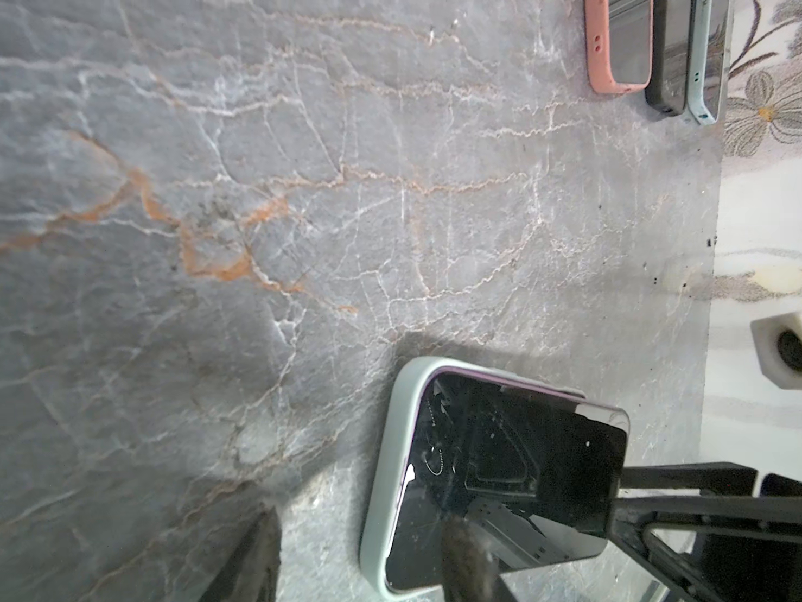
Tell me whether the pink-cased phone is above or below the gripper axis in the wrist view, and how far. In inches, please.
up: 4.6

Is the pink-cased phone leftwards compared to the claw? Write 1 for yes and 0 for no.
0

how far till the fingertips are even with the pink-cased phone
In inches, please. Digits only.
6.8

